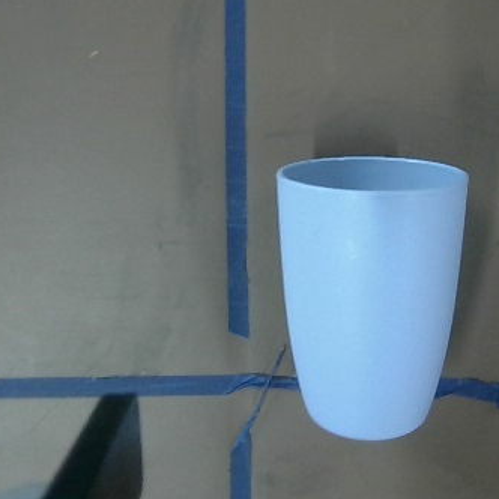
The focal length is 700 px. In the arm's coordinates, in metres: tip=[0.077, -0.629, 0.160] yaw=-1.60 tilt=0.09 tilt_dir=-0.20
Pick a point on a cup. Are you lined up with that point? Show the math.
Cup: at (371, 226)
Where the gripper would land: (328, 301)
Offset right in the picture ≈ 0.016 m
Offset up in the picture ≈ 0.029 m
Picture right, in the arm's axes = (cos(yaw), sin(yaw)) = (cos(-1.60), sin(-1.60)) = (-0.029, -1.000)
Picture up, in the arm's axes = (-sin(yaw), cos(yaw)) = (1.000, -0.029)
Move = offset right * picture right + offset up * picture up = 0.016 * (-0.029, -1.000) + 0.029 * (1.000, -0.029) = (0.029, -0.017) m
Goal = tip + move = (0.077, -0.629) + (0.029, -0.017) = (0.106, -0.646) m
Length of the move = sqrt(0.029^2 + (-0.017)^2) = 0.034 m
Lined up (within 0.02 m)? 0.034 >= 0.02, so no
